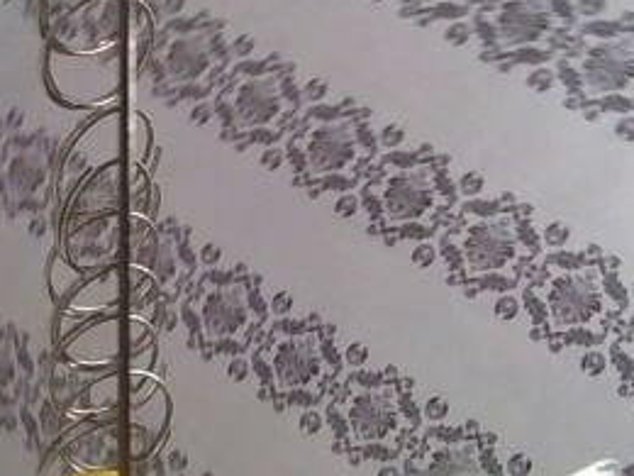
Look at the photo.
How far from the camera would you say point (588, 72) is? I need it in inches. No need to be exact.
25
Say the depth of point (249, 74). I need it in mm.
670
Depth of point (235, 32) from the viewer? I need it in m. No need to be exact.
0.67
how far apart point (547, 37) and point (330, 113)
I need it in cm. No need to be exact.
14
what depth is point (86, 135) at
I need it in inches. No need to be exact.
27
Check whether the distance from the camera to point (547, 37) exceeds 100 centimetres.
No
